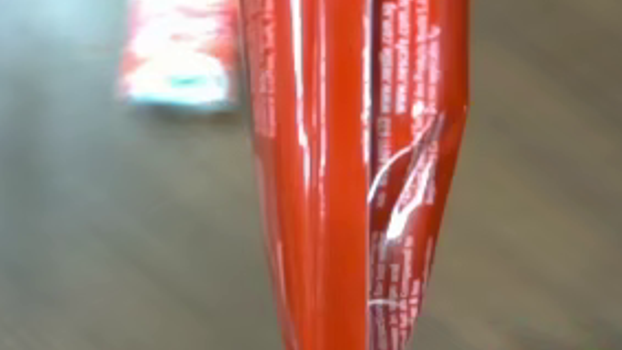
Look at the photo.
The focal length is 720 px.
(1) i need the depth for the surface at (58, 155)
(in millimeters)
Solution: Close to 406mm.
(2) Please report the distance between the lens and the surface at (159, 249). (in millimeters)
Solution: About 399mm from the camera.
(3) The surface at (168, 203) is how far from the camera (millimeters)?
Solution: 403mm, roughly.
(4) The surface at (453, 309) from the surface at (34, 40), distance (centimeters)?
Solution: They're about 28.4cm apart.
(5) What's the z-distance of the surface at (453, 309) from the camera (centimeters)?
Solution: About 39.6cm.
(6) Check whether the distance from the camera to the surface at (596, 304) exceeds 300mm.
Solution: yes
